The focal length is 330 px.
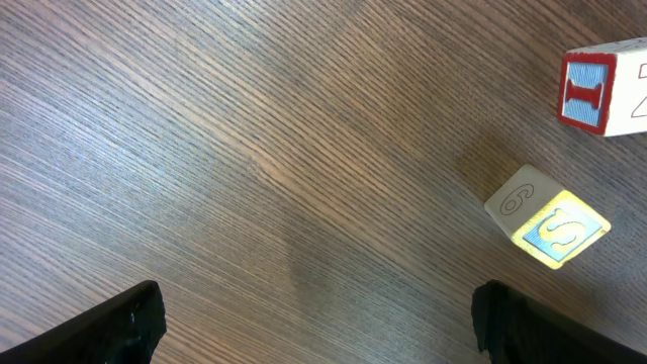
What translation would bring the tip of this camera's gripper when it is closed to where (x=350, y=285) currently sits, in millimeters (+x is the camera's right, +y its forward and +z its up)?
(16, 98, -27)

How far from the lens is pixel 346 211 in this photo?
6.87 inches

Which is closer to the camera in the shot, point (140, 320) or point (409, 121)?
point (140, 320)

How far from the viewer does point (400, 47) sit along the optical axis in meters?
0.141

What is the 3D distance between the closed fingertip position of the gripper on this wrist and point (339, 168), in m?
0.081

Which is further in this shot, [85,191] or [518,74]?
[85,191]

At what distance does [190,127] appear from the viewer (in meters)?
0.162

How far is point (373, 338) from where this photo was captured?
20.9cm

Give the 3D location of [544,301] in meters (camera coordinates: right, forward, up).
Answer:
(0.128, 0.188, -0.069)

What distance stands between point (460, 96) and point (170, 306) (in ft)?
0.689

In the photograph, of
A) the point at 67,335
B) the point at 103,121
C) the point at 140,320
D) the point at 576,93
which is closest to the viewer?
the point at 67,335

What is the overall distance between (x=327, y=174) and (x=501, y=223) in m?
0.085

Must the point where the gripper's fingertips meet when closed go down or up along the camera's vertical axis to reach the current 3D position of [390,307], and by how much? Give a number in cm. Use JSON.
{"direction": "down", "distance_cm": 4.2}

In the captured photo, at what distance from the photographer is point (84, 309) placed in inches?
8.56

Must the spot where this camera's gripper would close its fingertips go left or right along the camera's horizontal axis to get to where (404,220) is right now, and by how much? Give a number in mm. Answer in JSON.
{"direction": "right", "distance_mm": 44}

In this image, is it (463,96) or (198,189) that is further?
(198,189)

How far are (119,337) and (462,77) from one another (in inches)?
6.01

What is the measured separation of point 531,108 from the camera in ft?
0.484

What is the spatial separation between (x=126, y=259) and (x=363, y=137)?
0.160 meters

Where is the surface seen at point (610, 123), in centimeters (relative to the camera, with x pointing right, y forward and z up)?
(10.4, 11.8, 2.1)

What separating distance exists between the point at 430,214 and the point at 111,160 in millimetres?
170

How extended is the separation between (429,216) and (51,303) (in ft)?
0.822

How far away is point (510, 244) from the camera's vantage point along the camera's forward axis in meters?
0.175

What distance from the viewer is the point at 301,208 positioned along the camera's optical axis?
17.6 cm

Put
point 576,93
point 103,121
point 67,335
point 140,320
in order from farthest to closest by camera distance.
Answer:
point 103,121
point 576,93
point 140,320
point 67,335

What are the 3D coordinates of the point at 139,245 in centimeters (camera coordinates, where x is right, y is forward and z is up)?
(-11.0, 19.3, -3.7)

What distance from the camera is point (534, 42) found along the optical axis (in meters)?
0.137
